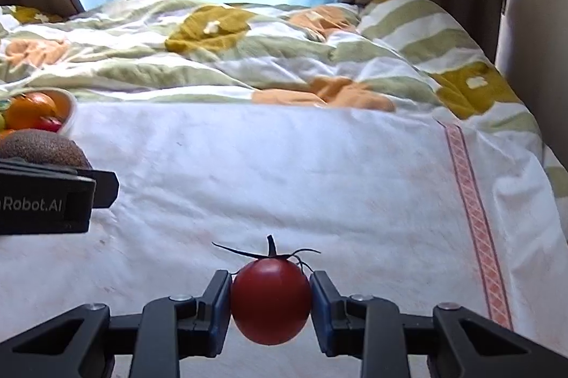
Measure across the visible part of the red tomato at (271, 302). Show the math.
Actual span: about 3.1 cm
Edge pixels: (271, 257), (271, 345)
Span in pixels = 345 - 257 = 88 px
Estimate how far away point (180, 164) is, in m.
0.356
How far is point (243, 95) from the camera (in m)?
0.787
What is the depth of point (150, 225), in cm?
29.9
